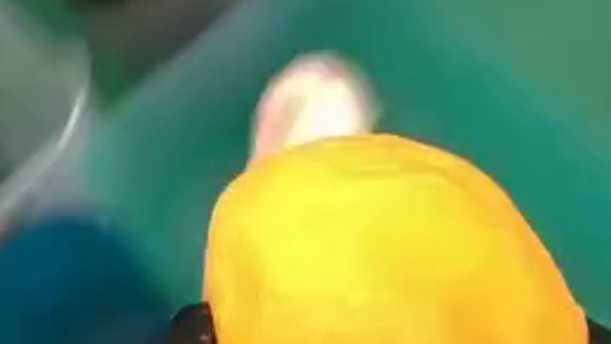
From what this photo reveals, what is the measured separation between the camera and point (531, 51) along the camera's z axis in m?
0.31

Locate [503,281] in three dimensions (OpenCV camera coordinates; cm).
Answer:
(2.3, 1.3, 8.8)

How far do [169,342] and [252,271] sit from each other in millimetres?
13

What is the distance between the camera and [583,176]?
29.4cm

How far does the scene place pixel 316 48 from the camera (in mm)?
316

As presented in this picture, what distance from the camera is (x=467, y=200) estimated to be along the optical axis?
96 mm

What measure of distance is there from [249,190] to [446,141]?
0.21 m

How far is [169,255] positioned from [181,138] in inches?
1.77

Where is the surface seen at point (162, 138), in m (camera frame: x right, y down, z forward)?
(-0.055, -0.012, 0.296)

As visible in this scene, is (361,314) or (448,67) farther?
(448,67)

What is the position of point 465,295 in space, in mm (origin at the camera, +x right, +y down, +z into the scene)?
(18, 14, 85)

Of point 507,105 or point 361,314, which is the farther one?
point 507,105

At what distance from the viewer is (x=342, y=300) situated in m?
0.09

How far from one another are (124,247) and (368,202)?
200mm

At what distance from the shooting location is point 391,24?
1.044 ft

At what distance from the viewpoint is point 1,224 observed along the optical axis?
224 mm

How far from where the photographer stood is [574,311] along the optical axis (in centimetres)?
9.2

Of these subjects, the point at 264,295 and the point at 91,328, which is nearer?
the point at 264,295

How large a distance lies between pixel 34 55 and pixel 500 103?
19.4 cm

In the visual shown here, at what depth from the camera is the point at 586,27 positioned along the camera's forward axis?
1.032 feet
